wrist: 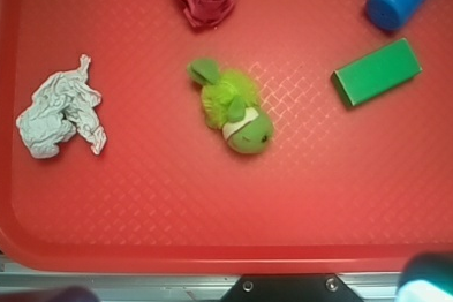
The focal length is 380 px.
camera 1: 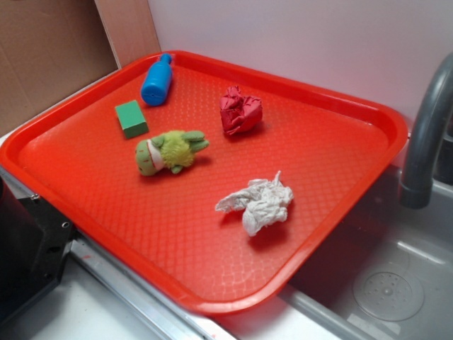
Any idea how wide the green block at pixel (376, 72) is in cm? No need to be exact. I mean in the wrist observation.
Just about 3 cm.

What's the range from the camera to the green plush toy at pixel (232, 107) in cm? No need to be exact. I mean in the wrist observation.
It's 26 cm away.

